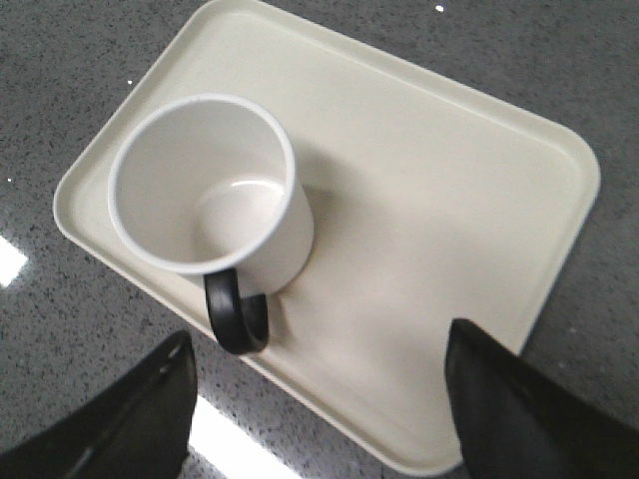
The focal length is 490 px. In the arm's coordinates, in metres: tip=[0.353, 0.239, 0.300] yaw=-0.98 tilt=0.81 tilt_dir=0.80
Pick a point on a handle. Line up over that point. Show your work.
Handle: at (238, 318)
Spot straight below the gripper: (393, 411)
Error right in the image ≈ -0.060 m
Error up in the image ≈ 0.038 m
Image right, in the arm's axes = (cos(yaw), sin(yaw)) = (cos(-0.98), sin(-0.98)) = (0.557, -0.830)
Image up, in the arm's axes = (-sin(yaw), cos(yaw)) = (0.830, 0.557)
Move = error right × image right + error up × image up = -0.060 × (0.557, -0.830) + 0.038 × (0.830, 0.557) = (-0.002, 0.071) m
New position = tip + move = (0.353, 0.239) + (-0.002, 0.071) = (0.351, 0.310) m
Distance to move = √((-0.002)² + 0.071²) = 0.071 m
Lined up before the move (within 0.02 m)? 0.071 ≥ 0.02, so no
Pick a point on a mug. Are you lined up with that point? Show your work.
Mug: at (207, 199)
Spot straight below the gripper: (393, 411)
Error right in the image ≈ -0.100 m
Error up in the image ≈ 0.126 m
Image right, in the arm's axes = (cos(yaw), sin(yaw)) = (cos(-0.98), sin(-0.98)) = (0.557, -0.830)
Image up, in the arm's axes = (-sin(yaw), cos(yaw)) = (0.830, 0.557)
Move = error right × image right + error up × image up = -0.100 × (0.557, -0.830) + 0.126 × (0.830, 0.557) = (0.049, 0.153) m
New position = tip + move = (0.353, 0.239) + (0.049, 0.153) = (0.402, 0.392) m
Distance to move = √(0.049² + 0.153²) = 0.161 m
Lined up (within 0.02 m)? 0.161 ≥ 0.02, so no
